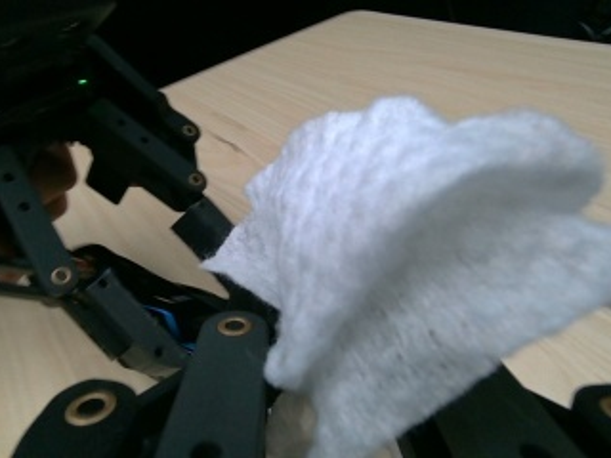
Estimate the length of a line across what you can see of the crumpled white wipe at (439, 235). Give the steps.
Real size ≈ 5.2 cm
Opposite edges: (281, 317), (597, 155)
Size in pixels = √((597 − 281)² + (317 − 155)²) = 355 px
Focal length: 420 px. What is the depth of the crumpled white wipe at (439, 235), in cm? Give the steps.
Depth = focal length × real size / size in pixels = 420 × 5.2 / 355 = 6.2 cm
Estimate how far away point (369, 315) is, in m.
0.064
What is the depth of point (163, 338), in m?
0.128
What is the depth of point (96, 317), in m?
0.131
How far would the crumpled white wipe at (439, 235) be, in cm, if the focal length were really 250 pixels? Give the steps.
Depth = focal length × real size / size in pixels = 250 × 5.2 / 355 = 3.7 cm
